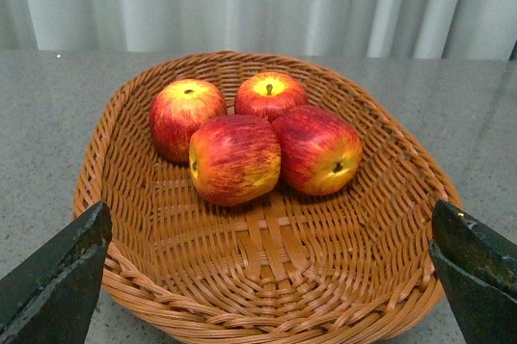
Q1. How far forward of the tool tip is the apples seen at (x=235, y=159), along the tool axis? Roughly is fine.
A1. ~14 cm

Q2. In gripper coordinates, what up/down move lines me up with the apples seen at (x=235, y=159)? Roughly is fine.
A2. down: 8 cm

